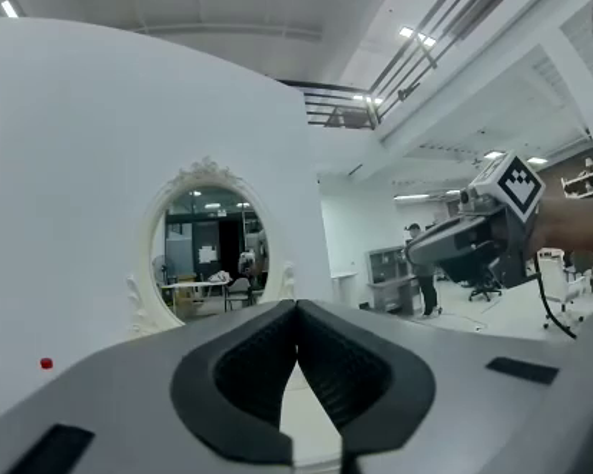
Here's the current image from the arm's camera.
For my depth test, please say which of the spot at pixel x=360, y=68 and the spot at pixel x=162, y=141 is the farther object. the spot at pixel x=360, y=68
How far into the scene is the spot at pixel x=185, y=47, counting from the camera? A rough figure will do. 0.8 m
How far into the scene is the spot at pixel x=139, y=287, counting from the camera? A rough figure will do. 0.7 m
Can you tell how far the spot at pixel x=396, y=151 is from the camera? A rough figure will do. 2.7 m
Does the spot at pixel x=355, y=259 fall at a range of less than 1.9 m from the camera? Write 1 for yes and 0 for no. 0
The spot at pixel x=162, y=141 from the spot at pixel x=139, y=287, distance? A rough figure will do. 0.6 m
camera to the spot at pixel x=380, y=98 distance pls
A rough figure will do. 3.0 m
